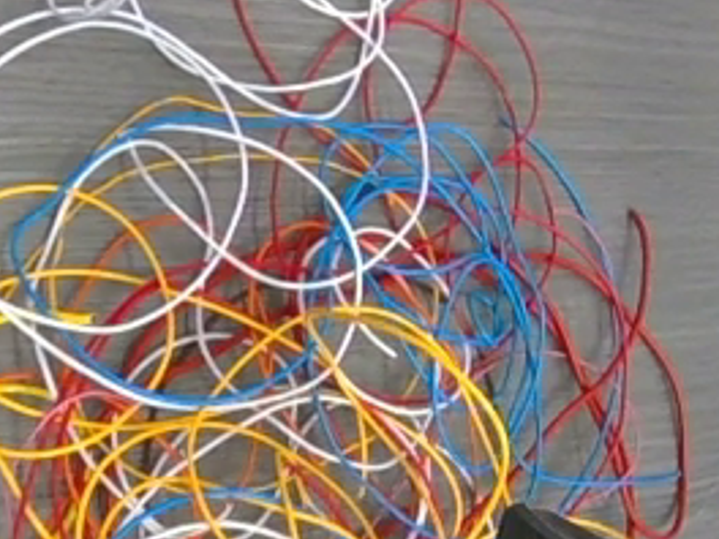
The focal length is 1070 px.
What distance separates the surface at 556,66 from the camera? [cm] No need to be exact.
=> ~48 cm
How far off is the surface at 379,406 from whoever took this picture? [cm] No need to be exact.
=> ~37 cm
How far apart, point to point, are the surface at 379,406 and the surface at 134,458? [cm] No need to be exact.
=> ~9 cm
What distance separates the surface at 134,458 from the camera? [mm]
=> ~340 mm
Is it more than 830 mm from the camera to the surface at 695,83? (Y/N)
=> N
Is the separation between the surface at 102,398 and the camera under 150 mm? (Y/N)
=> N
